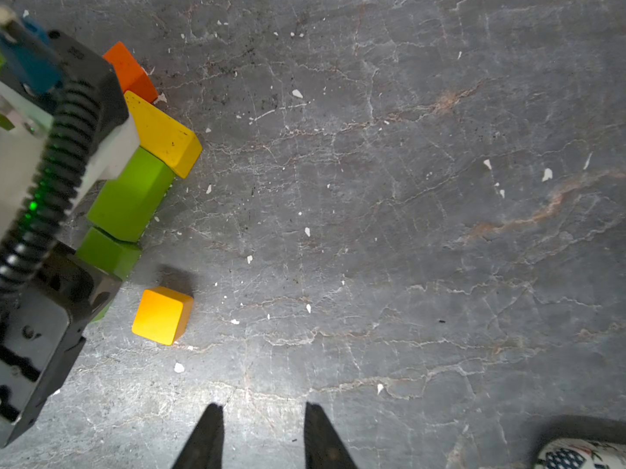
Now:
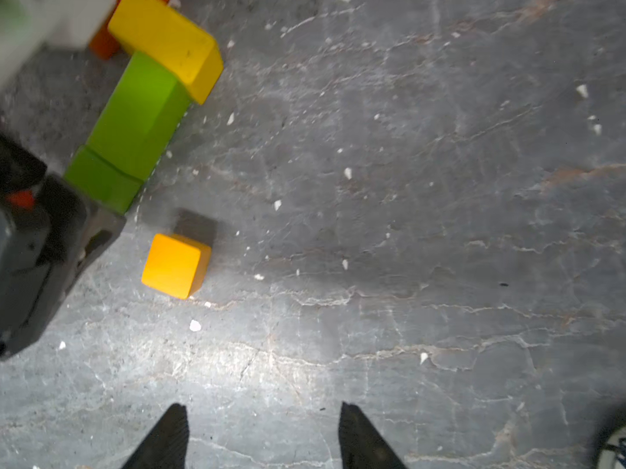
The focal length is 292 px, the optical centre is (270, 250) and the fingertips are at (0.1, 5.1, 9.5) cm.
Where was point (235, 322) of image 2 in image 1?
[215, 363]
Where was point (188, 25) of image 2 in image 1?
[172, 121]
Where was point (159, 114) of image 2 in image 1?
[149, 190]
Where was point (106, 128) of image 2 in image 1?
[104, 204]
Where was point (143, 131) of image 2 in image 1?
[135, 204]
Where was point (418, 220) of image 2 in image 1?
[367, 269]
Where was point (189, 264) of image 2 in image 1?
[174, 314]
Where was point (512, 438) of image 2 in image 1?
[461, 458]
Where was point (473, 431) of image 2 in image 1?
[427, 454]
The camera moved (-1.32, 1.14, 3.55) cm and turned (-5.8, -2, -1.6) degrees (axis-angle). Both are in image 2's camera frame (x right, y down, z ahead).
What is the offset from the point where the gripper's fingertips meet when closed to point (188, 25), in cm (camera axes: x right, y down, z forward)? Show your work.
In image 1: (172, 121)
Lens distortion: small
With the camera's turn undone = (172, 121) rotated by (5.8, 2, 1.6) degrees = (183, 83)
Shift in y = 83 - 25 = 58 px
Pixels from centre = 83 - 250 = -167 px
Depth = (focal length * move down - pixels from centre * move ahead) / shift = (292 * 1.14 - (-167) * 3.55) / 58 = (332.88 - (-592.85)) / 58 = 925.73 / 58 = 16.0 cm
Right of the camera: about -4.5 cm
Down from the camera: about -11.5 cm
From the fingertips = (right, down, depth) - fingertips = (-4.5, -11.5, 16.0) - (0.1, 5.1, 9.5) = (-4.6, -16.6, 6.5) cm
Between the fingers? no
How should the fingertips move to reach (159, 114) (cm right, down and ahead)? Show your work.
In image 1: (149, 190)
Lens distortion: small, but non-square pixels can throw off triangulation
Depth by eye: about 17.0 cm
Right of the camera: about -6.4 cm
Down from the camera: about -7.4 cm
From the fingertips = (right, down, depth) - fingertips = (-6.4, -7.4, 17.0) - (0.1, 5.1, 9.5) = (-6.5, -12.5, 7.5) cm
Between the fingers? no
